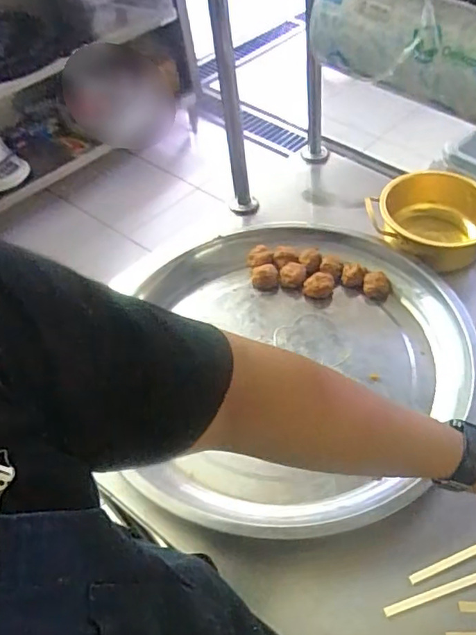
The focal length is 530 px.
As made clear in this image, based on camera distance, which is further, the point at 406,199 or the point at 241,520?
the point at 406,199

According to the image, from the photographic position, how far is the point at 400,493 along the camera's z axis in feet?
1.751

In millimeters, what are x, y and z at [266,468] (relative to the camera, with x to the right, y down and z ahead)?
(38, 179, 605)

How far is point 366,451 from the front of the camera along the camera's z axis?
41.1 centimetres

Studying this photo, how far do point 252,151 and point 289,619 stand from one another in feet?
8.056

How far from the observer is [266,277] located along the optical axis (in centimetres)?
81.1

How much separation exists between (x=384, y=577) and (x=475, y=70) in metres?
0.489

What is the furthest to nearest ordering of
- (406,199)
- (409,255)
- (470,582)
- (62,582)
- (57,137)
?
(57,137), (406,199), (409,255), (470,582), (62,582)

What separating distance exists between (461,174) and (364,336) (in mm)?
332

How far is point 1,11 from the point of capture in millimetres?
2273

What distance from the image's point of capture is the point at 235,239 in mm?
850

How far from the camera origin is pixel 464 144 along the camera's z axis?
2.998 ft

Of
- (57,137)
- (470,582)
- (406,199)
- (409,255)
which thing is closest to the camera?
(470,582)

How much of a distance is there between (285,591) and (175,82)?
8.745ft

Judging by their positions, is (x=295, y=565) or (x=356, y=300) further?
(x=356, y=300)

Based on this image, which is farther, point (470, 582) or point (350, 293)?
point (350, 293)

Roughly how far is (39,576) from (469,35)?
0.536 m

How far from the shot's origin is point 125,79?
2.589 m

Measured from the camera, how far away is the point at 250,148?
269.8 cm

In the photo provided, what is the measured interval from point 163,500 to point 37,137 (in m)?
2.260

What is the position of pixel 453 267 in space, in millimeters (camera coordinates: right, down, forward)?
(330, -71, 773)

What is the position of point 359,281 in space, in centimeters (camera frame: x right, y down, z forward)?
(18.8, -4.7, 78.2)

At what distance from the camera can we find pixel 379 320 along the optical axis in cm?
73.7
